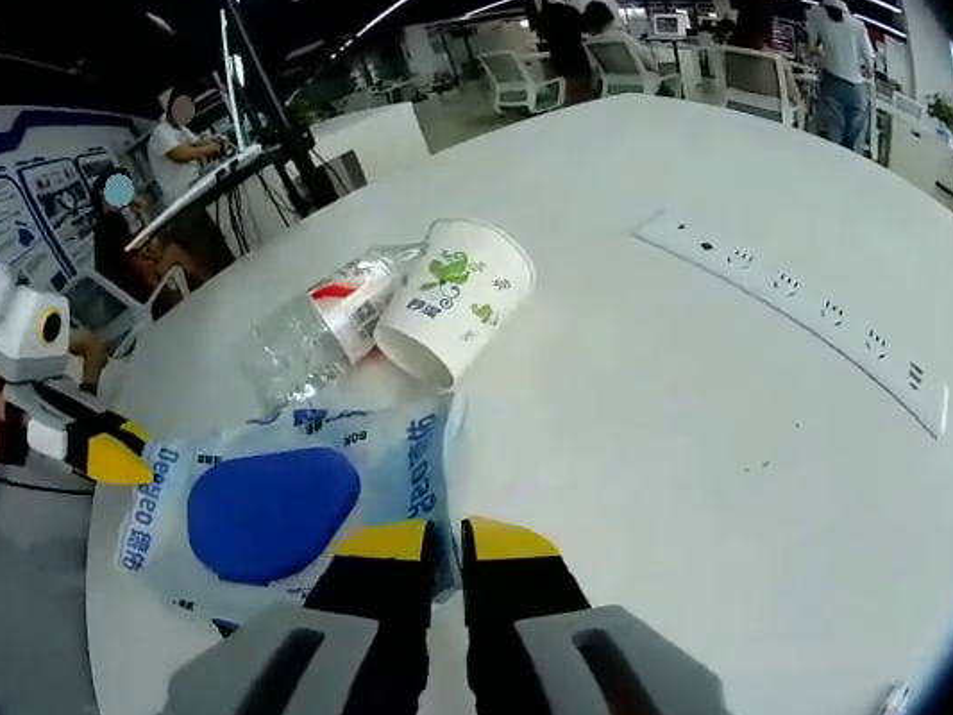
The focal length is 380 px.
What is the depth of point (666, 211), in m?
0.27
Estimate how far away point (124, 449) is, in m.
0.17
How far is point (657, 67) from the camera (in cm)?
172.6
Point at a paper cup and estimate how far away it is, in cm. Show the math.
Position in the image: (474, 276)
Opposite edges: (406, 275), (500, 327)
Span in the image = √((500 − 406)² + (327 − 275)²) = 107 px
Actual span ≈ 5.7 cm
Depth = focal length × actual span / span in the image = 380 × 5.7 / 107 = 20.2 cm
